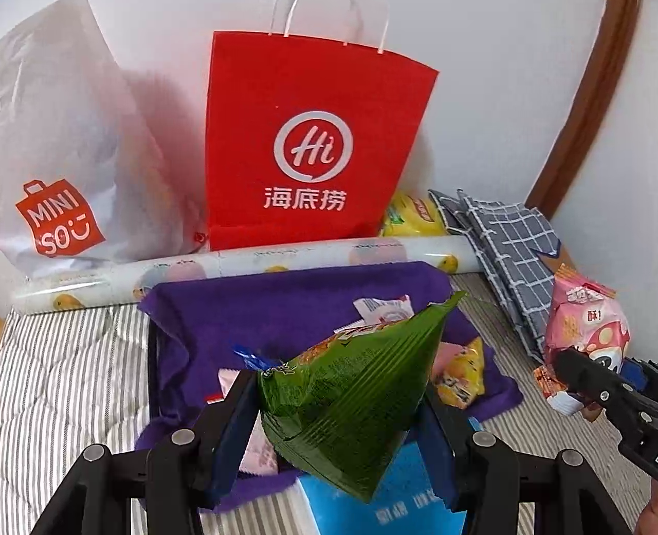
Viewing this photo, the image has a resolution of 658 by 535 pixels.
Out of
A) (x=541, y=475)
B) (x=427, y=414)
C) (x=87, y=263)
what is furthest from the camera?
(x=87, y=263)

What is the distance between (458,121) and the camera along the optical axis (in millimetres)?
462

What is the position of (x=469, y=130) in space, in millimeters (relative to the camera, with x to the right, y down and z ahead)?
(241, -243, 479)

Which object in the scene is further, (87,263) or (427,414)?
(87,263)

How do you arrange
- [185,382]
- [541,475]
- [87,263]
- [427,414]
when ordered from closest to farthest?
[541,475] < [427,414] < [185,382] < [87,263]

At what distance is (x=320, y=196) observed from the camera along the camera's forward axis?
1.198 ft

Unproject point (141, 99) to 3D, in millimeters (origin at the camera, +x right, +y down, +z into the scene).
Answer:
(-228, -212, 298)

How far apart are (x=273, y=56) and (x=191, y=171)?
0.211 meters

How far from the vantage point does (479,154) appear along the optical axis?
52.1 cm

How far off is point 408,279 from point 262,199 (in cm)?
20.2

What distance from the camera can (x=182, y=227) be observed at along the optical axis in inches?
14.01

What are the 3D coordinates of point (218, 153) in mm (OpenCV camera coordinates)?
(-112, -118, 295)

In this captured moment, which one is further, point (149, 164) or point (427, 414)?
point (149, 164)

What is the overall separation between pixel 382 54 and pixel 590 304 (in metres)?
0.277

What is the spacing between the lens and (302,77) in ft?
0.863

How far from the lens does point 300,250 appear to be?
352mm

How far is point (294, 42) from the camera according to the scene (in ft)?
0.772

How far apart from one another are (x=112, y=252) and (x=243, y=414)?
28.6 cm

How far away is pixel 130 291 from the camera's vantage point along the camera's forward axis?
28.5cm

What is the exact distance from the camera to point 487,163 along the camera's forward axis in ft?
1.772

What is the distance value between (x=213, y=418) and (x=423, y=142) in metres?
0.504

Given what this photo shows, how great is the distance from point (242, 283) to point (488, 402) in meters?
0.277

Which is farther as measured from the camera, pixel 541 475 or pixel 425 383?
pixel 425 383
